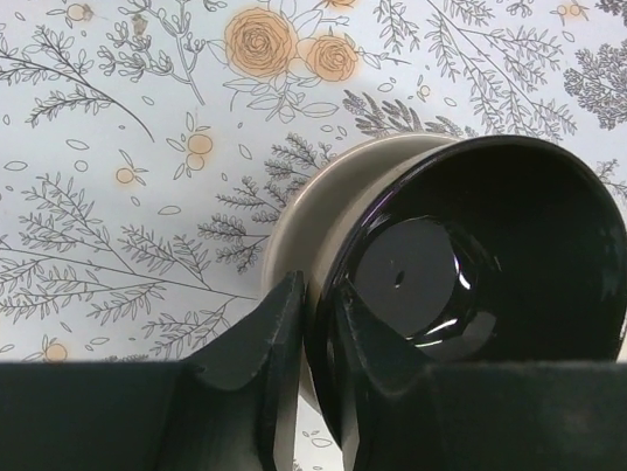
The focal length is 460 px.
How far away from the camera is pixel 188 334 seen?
0.797 ft

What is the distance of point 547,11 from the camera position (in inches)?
10.73

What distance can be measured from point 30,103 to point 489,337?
0.25m

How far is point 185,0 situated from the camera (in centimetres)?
24.6

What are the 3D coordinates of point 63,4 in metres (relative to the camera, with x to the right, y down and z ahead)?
(-0.131, -0.121, 0.239)

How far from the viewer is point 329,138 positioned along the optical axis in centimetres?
25.4

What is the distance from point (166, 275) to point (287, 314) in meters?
0.15

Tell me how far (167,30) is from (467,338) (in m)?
0.21

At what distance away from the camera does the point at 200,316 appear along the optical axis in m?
0.24

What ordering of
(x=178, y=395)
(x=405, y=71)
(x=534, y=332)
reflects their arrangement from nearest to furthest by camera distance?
(x=178, y=395) < (x=534, y=332) < (x=405, y=71)

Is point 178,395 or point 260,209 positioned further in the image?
point 260,209

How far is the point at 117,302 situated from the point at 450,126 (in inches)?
8.15

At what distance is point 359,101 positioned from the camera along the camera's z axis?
257 mm

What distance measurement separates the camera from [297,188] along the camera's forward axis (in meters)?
0.25

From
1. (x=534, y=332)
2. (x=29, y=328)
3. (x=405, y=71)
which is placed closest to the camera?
(x=534, y=332)

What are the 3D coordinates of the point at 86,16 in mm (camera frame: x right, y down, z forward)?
(-119, -115, 240)

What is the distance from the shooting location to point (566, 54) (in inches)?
10.77

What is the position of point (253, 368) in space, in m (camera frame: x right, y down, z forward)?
(-0.010, 0.022, 0.075)

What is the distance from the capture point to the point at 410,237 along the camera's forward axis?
0.18 meters

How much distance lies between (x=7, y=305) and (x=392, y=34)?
25.2 cm

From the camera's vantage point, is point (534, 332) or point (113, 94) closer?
point (534, 332)

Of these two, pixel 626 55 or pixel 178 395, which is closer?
pixel 178 395

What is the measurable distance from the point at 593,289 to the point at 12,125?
0.27 m
